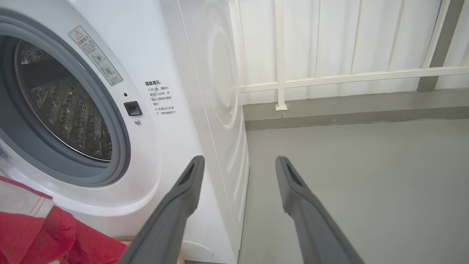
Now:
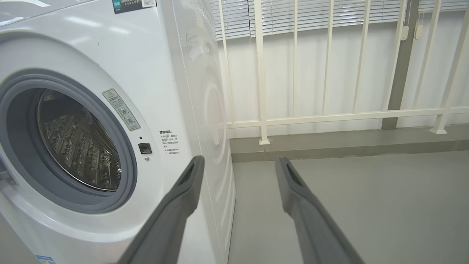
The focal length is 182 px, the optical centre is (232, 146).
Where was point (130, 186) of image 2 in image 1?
[125, 156]
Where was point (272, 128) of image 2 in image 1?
[290, 91]
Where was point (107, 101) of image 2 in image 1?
[76, 45]
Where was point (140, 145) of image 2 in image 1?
[126, 104]
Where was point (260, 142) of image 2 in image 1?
[276, 107]
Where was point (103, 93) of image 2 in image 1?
[69, 33]
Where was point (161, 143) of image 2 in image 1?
[149, 100]
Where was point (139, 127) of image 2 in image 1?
[121, 79]
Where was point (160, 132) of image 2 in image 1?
[146, 83]
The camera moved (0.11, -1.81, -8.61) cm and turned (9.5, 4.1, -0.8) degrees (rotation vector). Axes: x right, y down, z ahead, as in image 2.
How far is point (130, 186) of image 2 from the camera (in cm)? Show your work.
Same point in image 1: (125, 156)
Lens distortion: small
With the camera's turn undone = (125, 156) rotated by (-9.5, -4.1, 0.8) degrees = (103, 186)
Parallax in x = 103 - 130 = -27 px
Pixels from centre = 103 - 232 = -129 px
Depth = (focal length × move right - pixels from centre × move ahead) / parallax = (182 × 0.11 - (-129) × (-8.61)) / (-27) = (20.02 - 1110.69) / (-27) = -1090.67 / (-27) = 40.4 cm
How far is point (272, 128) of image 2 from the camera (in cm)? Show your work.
Same point in image 1: (290, 91)
Lens distortion: small
With the camera's turn undone = (290, 91) rotated by (-9.5, -4.1, 0.8) degrees = (275, 124)
Parallax in y = 124 - 128 = -4 px, too small to triangulate
Depth by eye ≈ 141.9 cm
